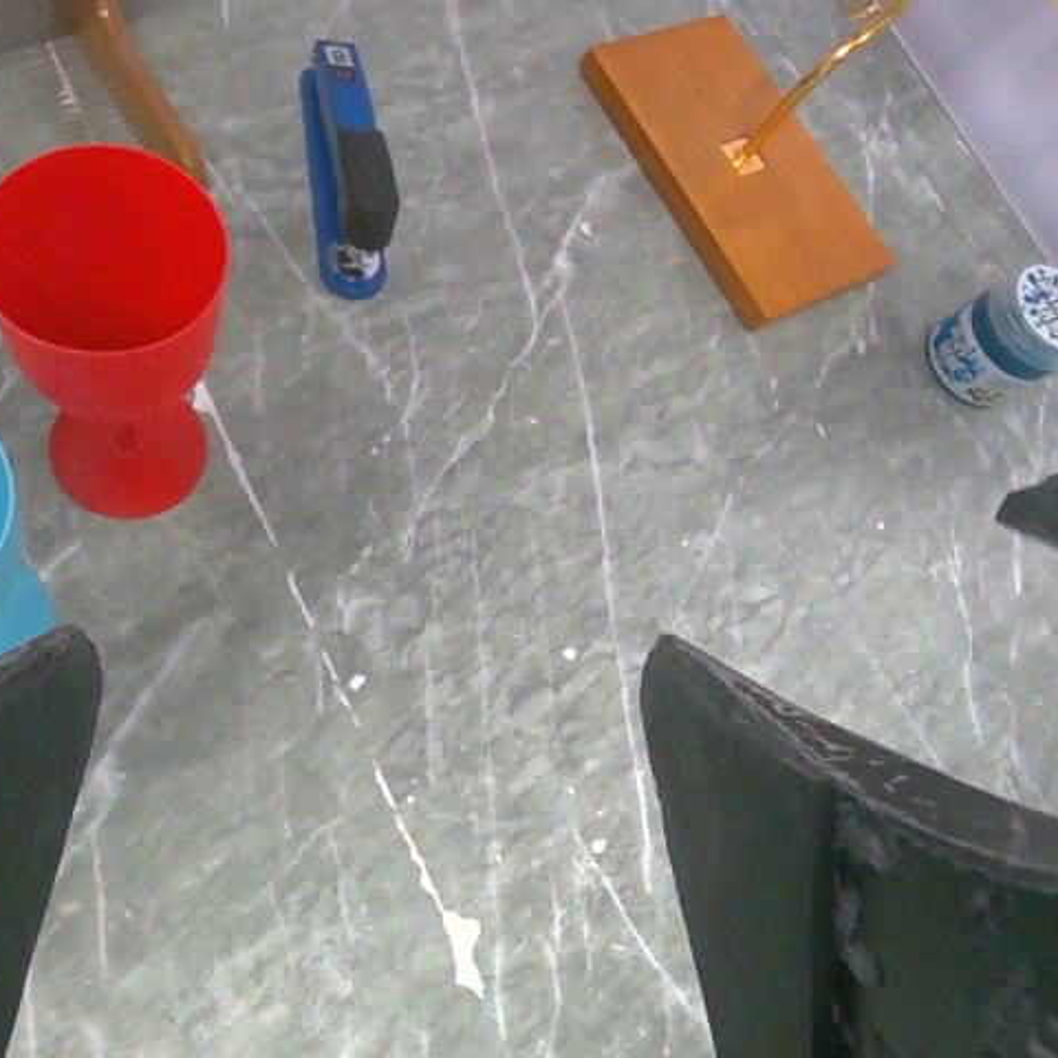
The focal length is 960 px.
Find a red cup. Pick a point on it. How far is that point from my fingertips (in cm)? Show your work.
Where the fingertips would meet: pixel (366, 647), depth ≈ 14.9 cm
Red cup: pixel (100, 230), depth ≈ 35.4 cm
Forward = object depth - fingertip depth = 35.4 - 14.9 = 20.5 cm
Right of the fingertips ≈ -10.8 cm
Down from the fingertips ≈ -13.1 cm
Straight-line distance = √(forward² + right² + down²) = √(20.5² + (-10.8)² + (-13.1)²) = 26.6 cm
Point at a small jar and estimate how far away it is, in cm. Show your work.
Pixel: (1021, 329)
Edge pixels: (985, 291), (1039, 380)
Size in the image = √((1039 - 985)² + (380 - 291)²) = 104 px
True size ≈ 6.3 cm
Depth = focal length · true size / size in the image = 960 · 6.3 / 104 = 58.2 cm
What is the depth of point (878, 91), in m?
0.694
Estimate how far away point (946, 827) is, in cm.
7.5
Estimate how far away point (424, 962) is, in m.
0.426
